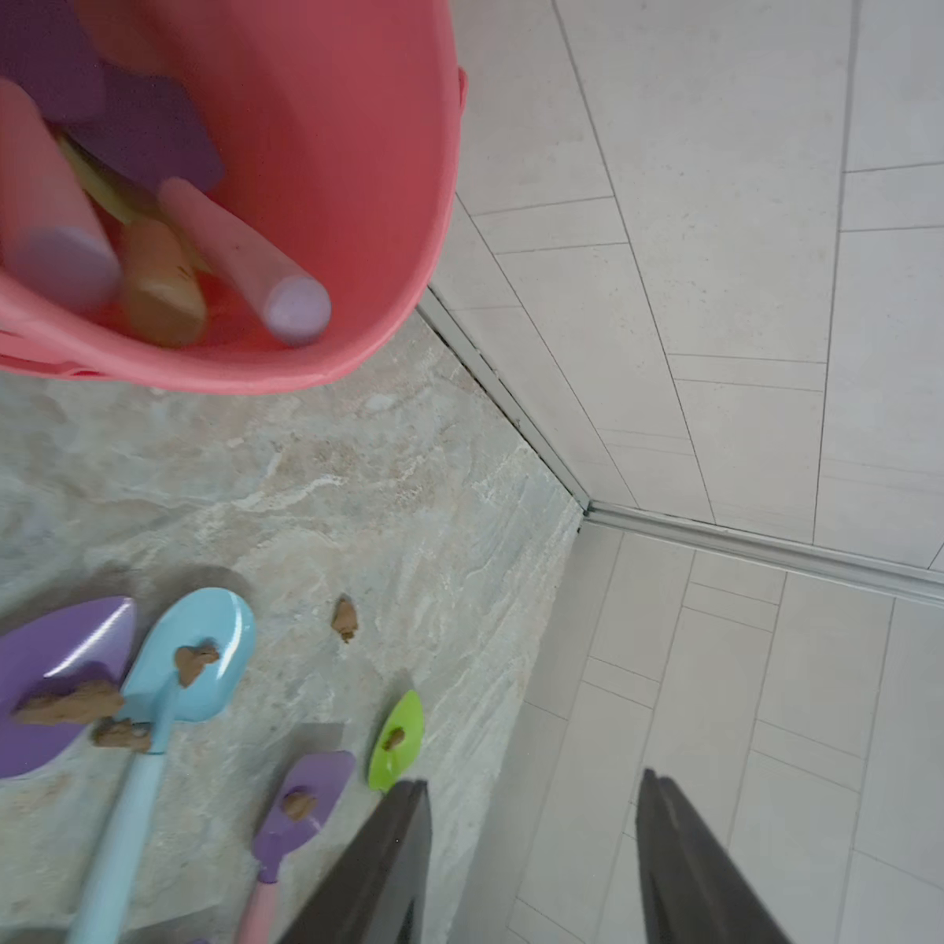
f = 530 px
### Guess how far the purple hand trowel seen at (x=319, y=775) is from the lens.
About 44.2 centimeters.

### Guess how far the pink trowel handle seen at (x=283, y=293) is from the lens.
About 18.4 centimeters.

### In which direction and by how much should the end effector translate sideways to align with the purple hand trowel seen at (x=319, y=775)?
Left: 18.2 centimeters.

### What's the horizontal offset of the pink trowel handle seen at (x=283, y=293) from the tool tip in this view?
Left: 8.9 centimeters.

